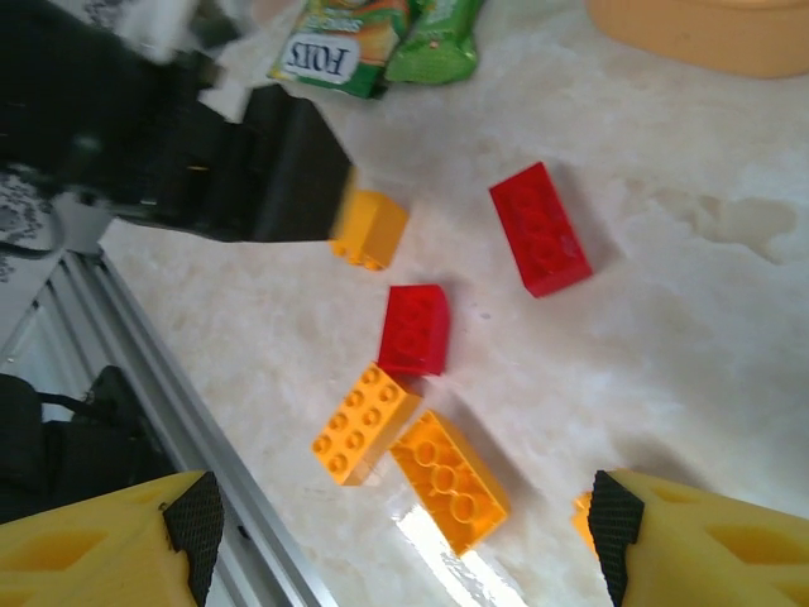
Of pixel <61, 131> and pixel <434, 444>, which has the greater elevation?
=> Pixel <61, 131> is higher.
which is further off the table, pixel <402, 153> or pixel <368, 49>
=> Pixel <368, 49> is higher.
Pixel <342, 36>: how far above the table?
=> It's 1.0 in up.
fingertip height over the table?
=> I'd estimate 6.3 in.
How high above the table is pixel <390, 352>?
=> It's 0.9 in up.
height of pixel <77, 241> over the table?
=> Its height is 0.0 in.
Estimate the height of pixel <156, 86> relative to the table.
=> It's 6.8 in up.
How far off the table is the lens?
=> The camera is at 9.7 in.
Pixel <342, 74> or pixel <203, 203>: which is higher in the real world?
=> Pixel <203, 203> is higher.
